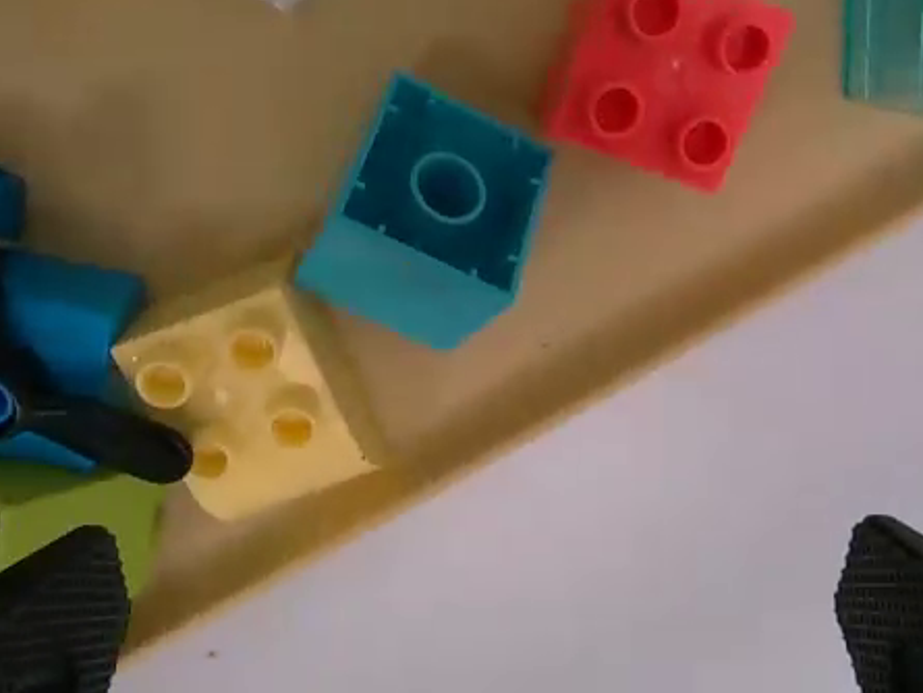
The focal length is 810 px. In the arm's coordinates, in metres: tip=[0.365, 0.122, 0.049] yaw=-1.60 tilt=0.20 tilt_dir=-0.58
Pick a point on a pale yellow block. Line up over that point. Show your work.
Pale yellow block: pixel (252, 397)
Going straight down, the gripper lands at: (447, 342)
Offset right in the picture: about -0.036 m
Offset up in the picture: about -0.002 m
Picture right, in the arm's axes = (cos(yaw), sin(yaw)) = (cos(-1.60), sin(-1.60)) = (-0.029, -1.000)
Picture up, in the arm's axes = (-sin(yaw), cos(yaw)) = (1.000, -0.029)
Move = offset right * picture right + offset up * picture up = -0.036 * (-0.029, -1.000) + (-0.002) * (1.000, -0.029) = (-0.001, 0.036) m
New position = tip + move = (0.365, 0.122) + (-0.001, 0.036) = (0.364, 0.158) m
Distance to move = sqrt((-0.001)^2 + 0.036^2) = 0.036 m
Lined up already (within 0.02 m)? 0.036 >= 0.02, so no
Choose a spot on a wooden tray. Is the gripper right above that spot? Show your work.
Wooden tray: pixel (631, 355)
Going straight down, the gripper lands at: (447, 342)
Offset right in the picture: about 0.037 m
Offset up in the picture: about -0.003 m
Picture right, in the arm's axes = (cos(yaw), sin(yaw)) = (cos(-1.60), sin(-1.60)) = (-0.029, -1.000)
Picture up, in the arm's axes = (-sin(yaw), cos(yaw)) = (1.000, -0.029)
Move = offset right * picture right + offset up * picture up = 0.037 * (-0.029, -1.000) + (-0.003) * (1.000, -0.029) = (-0.004, -0.037) m
New position = tip + move = (0.365, 0.122) + (-0.004, -0.037) = (0.361, 0.085) m
Distance to move = sqrt((-0.004)^2 + (-0.037)^2) = 0.037 m
Lined up (within 0.02 m)? 0.037 >= 0.02, so no
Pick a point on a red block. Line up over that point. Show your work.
Red block: pixel (666, 69)
Going straight down, the gripper lands at: (447, 342)
Offset right in the picture: about 0.036 m
Offset up in the picture: about 0.054 m
Picture right, in the arm's axes = (cos(yaw), sin(yaw)) = (cos(-1.60), sin(-1.60)) = (-0.029, -1.000)
Picture up, in the arm's axes = (-sin(yaw), cos(yaw)) = (1.000, -0.029)
Move = offset right * picture right + offset up * picture up = 0.036 * (-0.029, -1.000) + 0.054 * (1.000, -0.029) = (0.053, -0.038) m
New position = tip + move = (0.365, 0.122) + (0.053, -0.038) = (0.418, 0.084) m
Distance to move = sqrt(0.053^2 + (-0.038)^2) = 0.065 m
Lined up already (within 0.02 m)? 0.065 >= 0.02, so no
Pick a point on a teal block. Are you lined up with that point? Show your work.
Teal block: pixel (428, 235)
Going straight down, the gripper lands at: (447, 342)
Offset right in the picture: about -0.004 m
Offset up in the picture: about 0.028 m
Picture right, in the arm's axes = (cos(yaw), sin(yaw)) = (cos(-1.60), sin(-1.60)) = (-0.029, -1.000)
Picture up, in the arm's axes = (-sin(yaw), cos(yaw)) = (1.000, -0.029)
Move = offset right * picture right + offset up * picture up = -0.004 * (-0.029, -1.000) + 0.028 * (1.000, -0.029) = (0.028, 0.003) m
New position = tip + move = (0.365, 0.122) + (0.028, 0.003) = (0.393, 0.125) m
Distance to move = sqrt(0.028^2 + 0.003^2) = 0.028 m
Lined up (within 0.02 m)? 0.028 >= 0.02, so no
